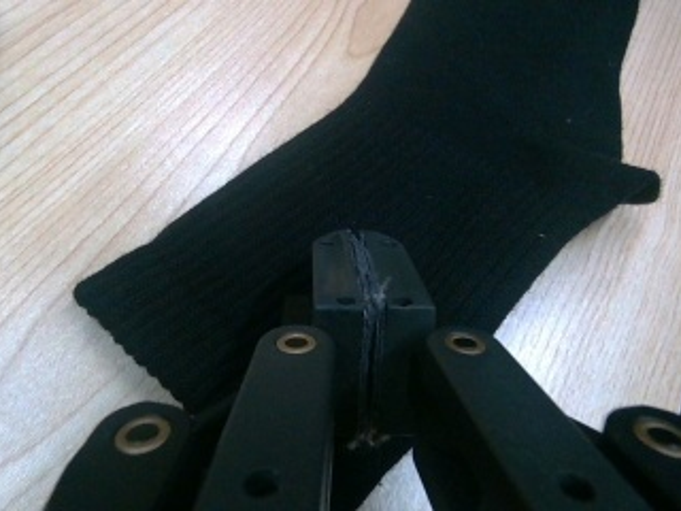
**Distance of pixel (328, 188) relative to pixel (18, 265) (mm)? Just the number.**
74

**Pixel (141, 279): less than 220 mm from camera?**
Yes

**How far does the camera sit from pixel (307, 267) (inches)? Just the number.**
3.9

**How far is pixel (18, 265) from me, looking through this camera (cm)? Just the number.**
10.2

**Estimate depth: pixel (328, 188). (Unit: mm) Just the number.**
108

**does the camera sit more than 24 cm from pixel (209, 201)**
No

